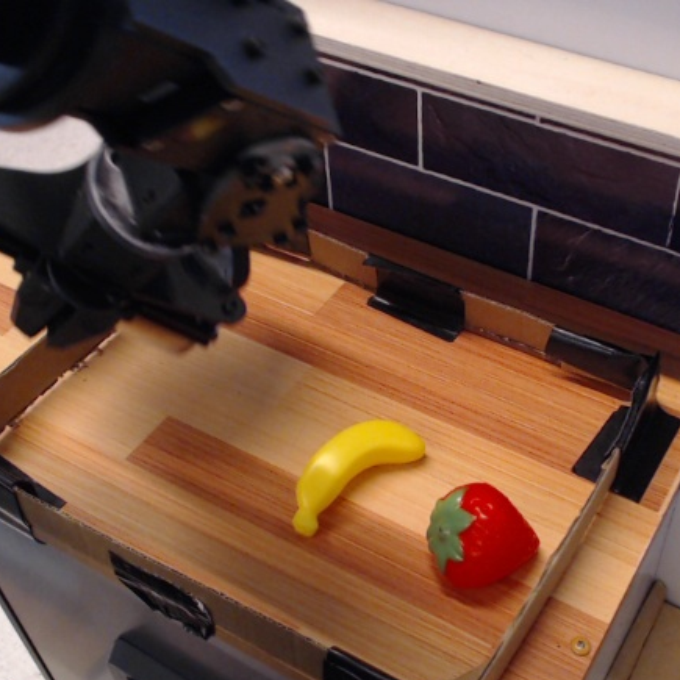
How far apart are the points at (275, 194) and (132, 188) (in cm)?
5.2
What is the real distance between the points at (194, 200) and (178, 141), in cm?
5.1
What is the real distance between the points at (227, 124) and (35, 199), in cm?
13.0
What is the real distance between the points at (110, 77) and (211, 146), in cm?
5.3
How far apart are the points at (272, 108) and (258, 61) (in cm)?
1.0
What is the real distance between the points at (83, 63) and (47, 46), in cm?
1.0
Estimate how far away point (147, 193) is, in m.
0.266
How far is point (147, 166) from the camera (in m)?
0.264
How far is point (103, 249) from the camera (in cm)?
29.6
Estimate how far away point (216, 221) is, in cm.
25.5
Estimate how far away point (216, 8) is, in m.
0.192
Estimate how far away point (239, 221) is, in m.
0.261
